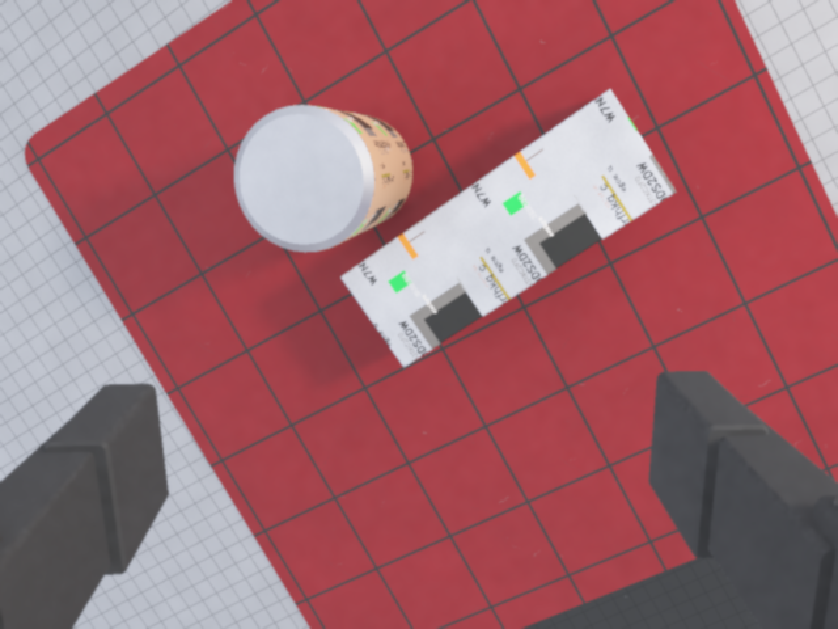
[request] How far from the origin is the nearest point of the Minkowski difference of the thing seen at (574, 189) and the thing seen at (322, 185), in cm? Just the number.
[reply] 1.3
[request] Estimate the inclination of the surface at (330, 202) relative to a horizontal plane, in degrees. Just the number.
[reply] 0
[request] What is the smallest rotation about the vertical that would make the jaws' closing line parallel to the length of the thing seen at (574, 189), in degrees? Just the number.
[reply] 34
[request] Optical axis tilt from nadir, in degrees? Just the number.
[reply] 15
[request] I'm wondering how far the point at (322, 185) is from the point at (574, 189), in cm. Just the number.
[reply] 12.9
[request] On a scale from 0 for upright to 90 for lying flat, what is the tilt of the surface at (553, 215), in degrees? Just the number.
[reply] 90
